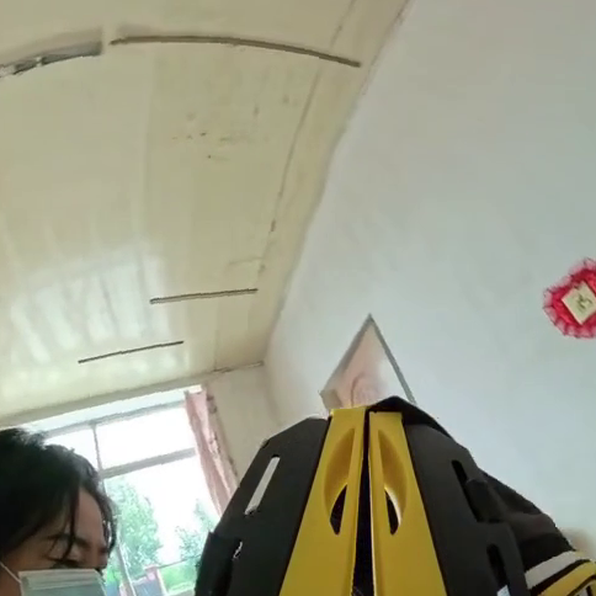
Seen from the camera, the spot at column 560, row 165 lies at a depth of 0.9 metres.
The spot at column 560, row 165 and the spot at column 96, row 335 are 3.0 metres apart.
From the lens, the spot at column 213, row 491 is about 2.8 metres away.
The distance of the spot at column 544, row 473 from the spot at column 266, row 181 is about 2.0 metres.
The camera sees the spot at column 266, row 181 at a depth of 2.1 metres.
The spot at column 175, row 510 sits 2.9 metres from the camera.
